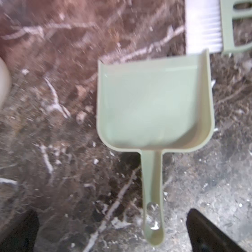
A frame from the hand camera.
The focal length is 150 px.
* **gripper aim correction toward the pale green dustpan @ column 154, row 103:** Right 5.5 cm / up 3.2 cm.
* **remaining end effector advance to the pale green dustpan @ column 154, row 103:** 11.9 cm.
